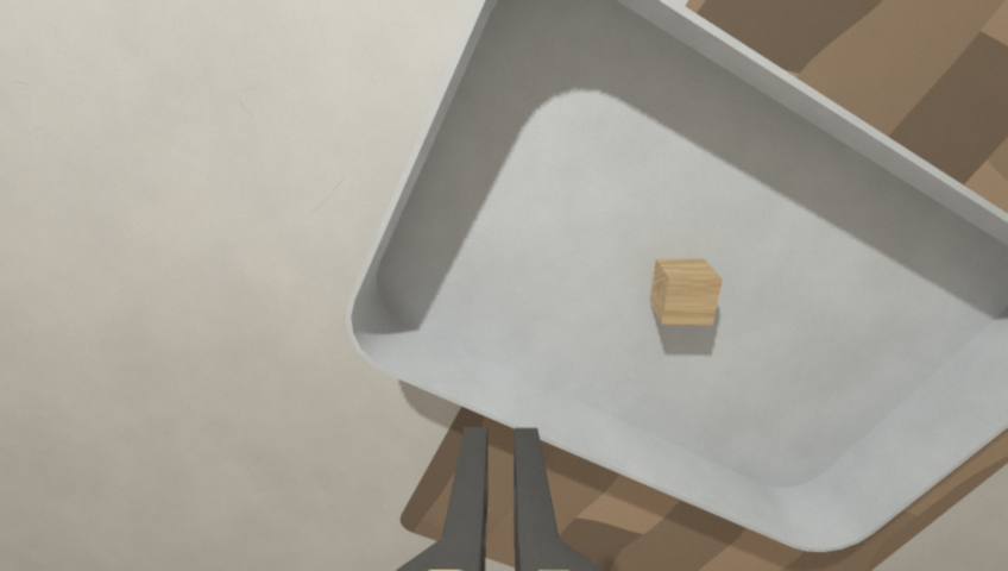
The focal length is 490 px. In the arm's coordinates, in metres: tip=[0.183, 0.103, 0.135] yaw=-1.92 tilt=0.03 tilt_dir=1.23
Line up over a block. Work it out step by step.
Block: pixel (685, 292)
Where the gripper would land: (509, 267)
Offset right in the image ≈ 0.071 m
Offset up in the image ≈ 0.000 m
Image right, in the arm's axes = (cos(yaw), sin(yaw)) = (cos(-1.92), sin(-1.92)) = (-0.342, -0.940)
Image up, in the arm's axes = (-sin(yaw), cos(yaw)) = (0.940, -0.342)
Move = offset right × image right + offset up × image up = 0.071 × (-0.342, -0.940) + 0.000 × (0.940, -0.342) = (-0.024, -0.067) m
Goal = tip + move = (0.183, 0.103) + (-0.024, -0.067) = (0.159, 0.036) m
Distance to move = √((-0.024)² + (-0.067)²) = 0.071 m
Lined up to begin with (within 0.02 m)? 0.071 ≥ 0.02, so no
